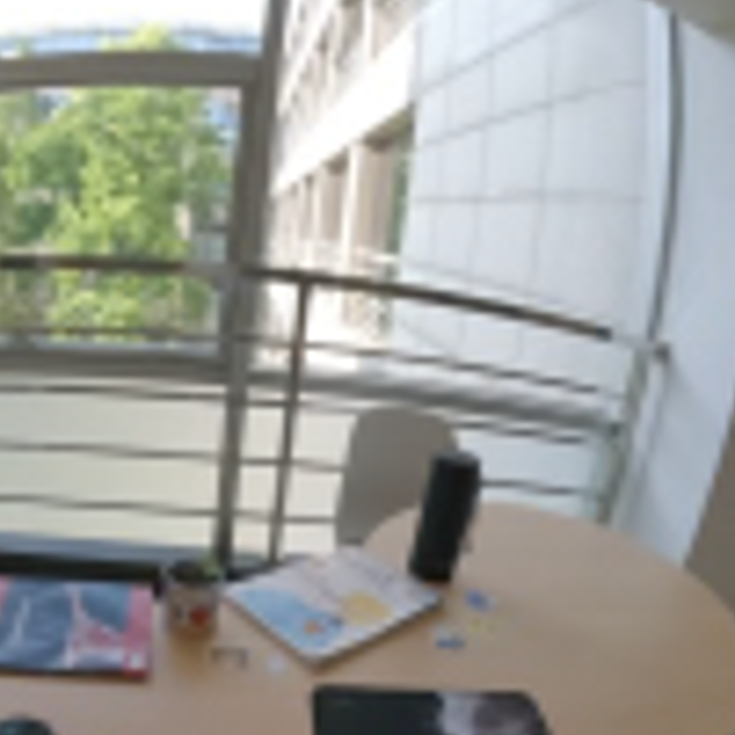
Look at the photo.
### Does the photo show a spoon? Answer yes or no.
No

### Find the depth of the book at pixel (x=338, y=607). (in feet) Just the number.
2.8

